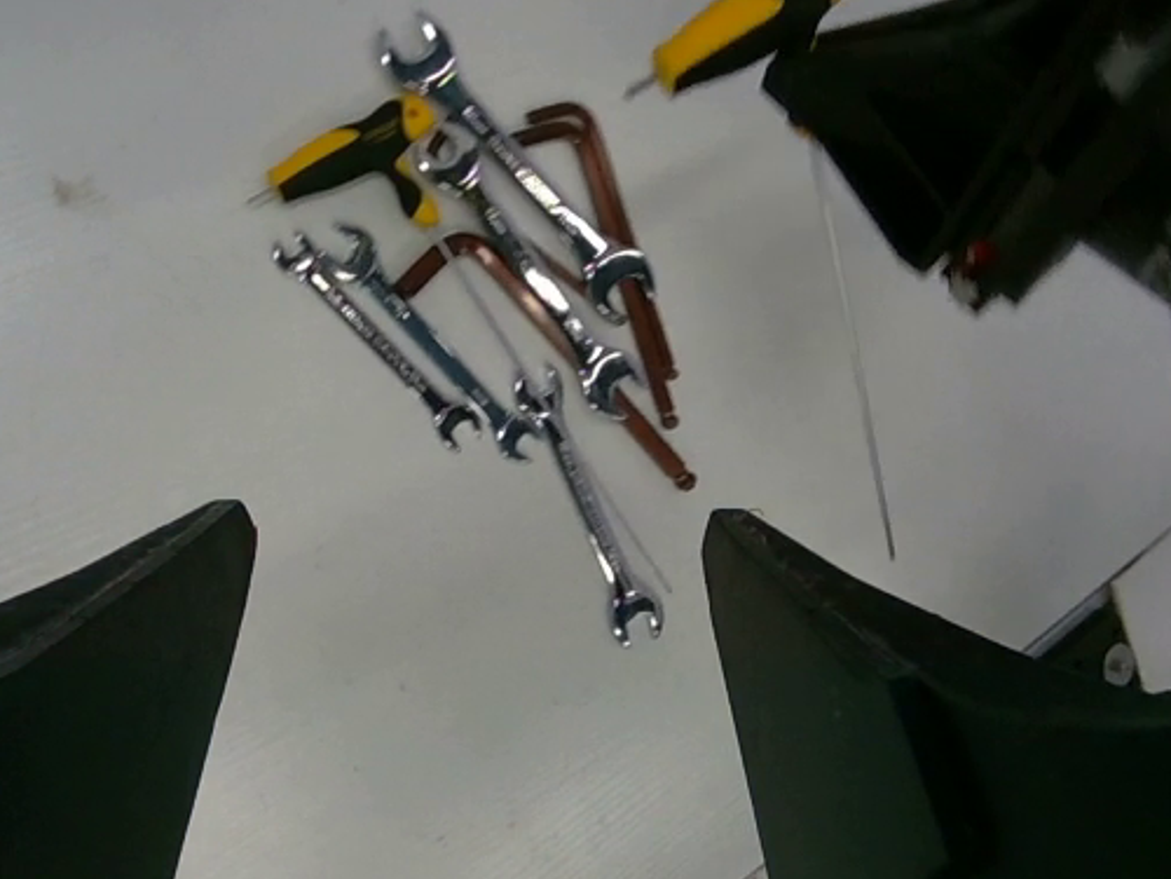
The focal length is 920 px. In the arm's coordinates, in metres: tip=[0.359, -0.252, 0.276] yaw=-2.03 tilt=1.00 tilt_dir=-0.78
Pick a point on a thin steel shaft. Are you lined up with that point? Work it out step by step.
Thin steel shaft: pixel (853, 348)
Going straight down, the gripper lands at: (232, 486)
Gap right in the image ~ 0.331 m
Gap up in the image ~ 0.073 m
Image right, in the arm's axes = (cos(yaw), sin(yaw)) = (cos(-2.03), sin(-2.03)) = (-0.443, -0.896)
Image up, in the arm's axes = (-sin(yaw), cos(yaw)) = (0.896, -0.443)
Move = gap right * image right + gap up * image up = 0.331 * (-0.443, -0.896) + 0.073 * (0.896, -0.443) = (-0.081, -0.329) m
Target = tip + move = (0.359, -0.252) + (-0.081, -0.329) = (0.278, -0.581) m
Distance to move = sqrt((-0.081)**2 + (-0.329)**2) = 0.339 m
Lined up (within 0.02 m)? 0.339 >= 0.02, so no
